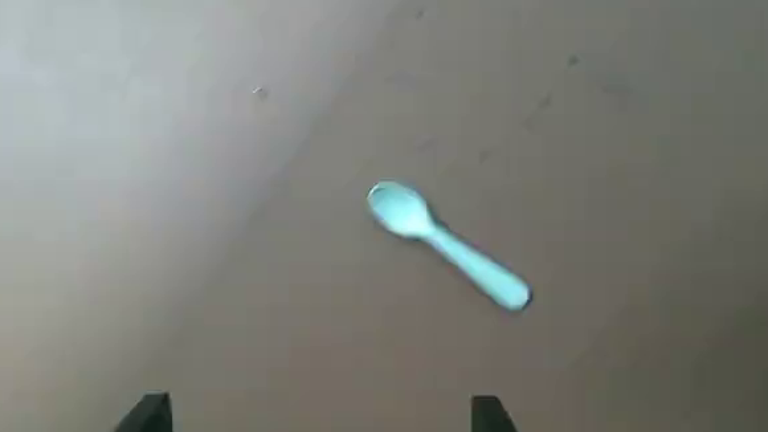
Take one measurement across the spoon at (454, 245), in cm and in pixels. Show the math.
True size ≈ 16.0 cm
Edge pixels: (370, 189), (531, 297)
Size in the image = sqrt((531 - 370)^2 + (297 - 189)^2) = 194 px
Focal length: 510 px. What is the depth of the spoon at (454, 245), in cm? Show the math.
Distance = focal length * true size / size in the image = 510 * 16.0 / 194 = 42.1 cm
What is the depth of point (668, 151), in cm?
39.4
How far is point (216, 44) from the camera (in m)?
0.407
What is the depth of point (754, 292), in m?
0.409
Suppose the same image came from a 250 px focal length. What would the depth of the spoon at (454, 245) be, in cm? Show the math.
Distance = focal length * true size / size in the image = 250 * 16.0 / 194 = 20.6 cm
